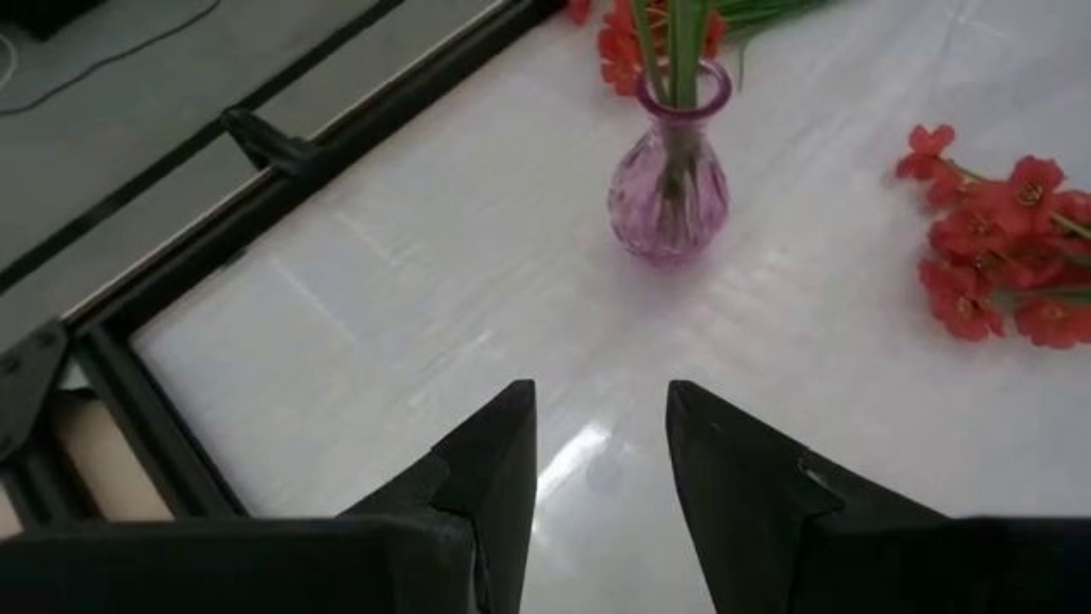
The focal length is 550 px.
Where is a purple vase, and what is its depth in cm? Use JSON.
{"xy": [669, 188], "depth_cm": 25.6}
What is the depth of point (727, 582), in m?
0.08
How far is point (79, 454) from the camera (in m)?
0.29
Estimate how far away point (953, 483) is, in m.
0.24
